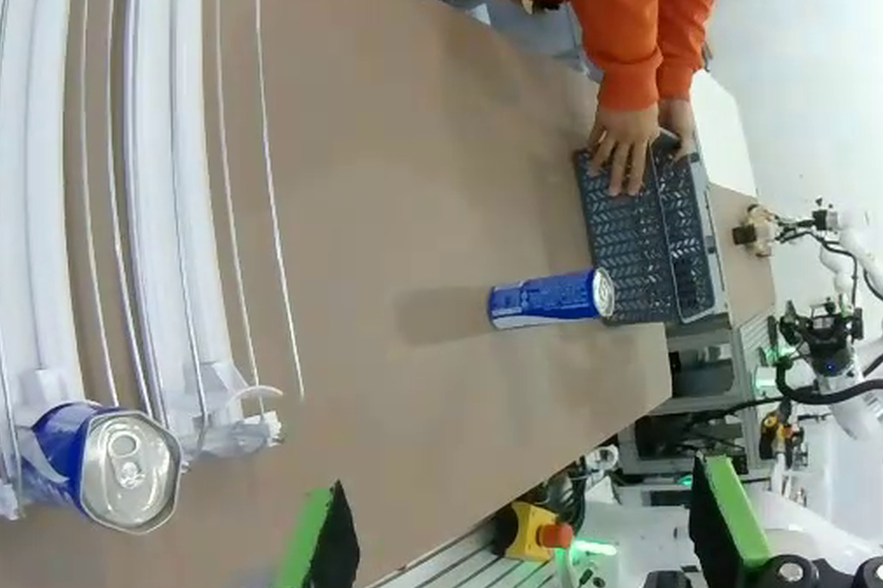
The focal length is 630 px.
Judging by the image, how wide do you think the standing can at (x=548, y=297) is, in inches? I'd put it at 1.9 inches.
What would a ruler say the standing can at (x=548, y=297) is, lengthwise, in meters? It's about 0.145 meters long.
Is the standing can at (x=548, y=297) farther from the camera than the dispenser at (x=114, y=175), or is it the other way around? The more distant is the standing can.
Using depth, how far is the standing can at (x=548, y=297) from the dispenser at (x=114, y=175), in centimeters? Estimated: 43.5 centimeters.
